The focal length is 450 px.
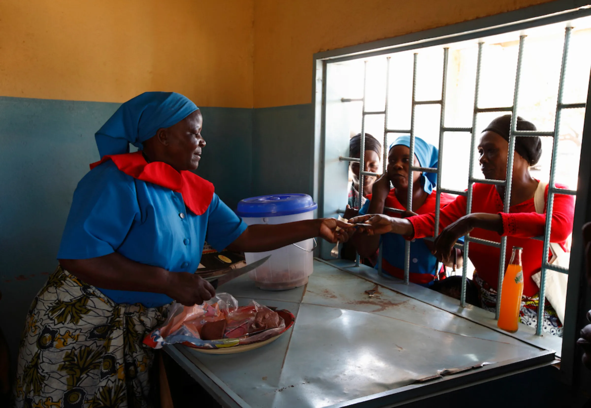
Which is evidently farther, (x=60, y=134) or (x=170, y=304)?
(x=60, y=134)

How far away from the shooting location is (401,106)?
4.04 m

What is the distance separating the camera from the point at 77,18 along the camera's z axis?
2.61 m

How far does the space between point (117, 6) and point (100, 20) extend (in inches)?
5.7

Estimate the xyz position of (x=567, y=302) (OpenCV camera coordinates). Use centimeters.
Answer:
(92, 33, 154)

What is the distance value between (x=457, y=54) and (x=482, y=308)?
8.93 ft

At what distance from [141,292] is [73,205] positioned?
0.41m

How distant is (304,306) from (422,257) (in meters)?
0.78

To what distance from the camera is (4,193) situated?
2473mm

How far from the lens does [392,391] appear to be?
4.42 feet

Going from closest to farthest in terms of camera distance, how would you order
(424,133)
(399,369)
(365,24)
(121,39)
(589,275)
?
(589,275)
(399,369)
(365,24)
(121,39)
(424,133)

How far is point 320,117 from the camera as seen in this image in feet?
8.97

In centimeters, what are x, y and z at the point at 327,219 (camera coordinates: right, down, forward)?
(16, 8, 220)

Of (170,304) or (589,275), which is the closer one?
(589,275)

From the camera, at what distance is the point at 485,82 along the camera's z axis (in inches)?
150

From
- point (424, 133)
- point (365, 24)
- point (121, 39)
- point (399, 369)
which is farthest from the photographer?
point (424, 133)

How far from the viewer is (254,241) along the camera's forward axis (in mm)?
2141

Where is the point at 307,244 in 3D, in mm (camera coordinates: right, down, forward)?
(65, 210, 2373)

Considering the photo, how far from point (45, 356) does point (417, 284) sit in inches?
68.9

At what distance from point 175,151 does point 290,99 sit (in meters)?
1.31

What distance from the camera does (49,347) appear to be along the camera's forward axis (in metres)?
1.62

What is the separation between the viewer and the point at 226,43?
3213 millimetres

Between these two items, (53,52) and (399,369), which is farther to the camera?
(53,52)
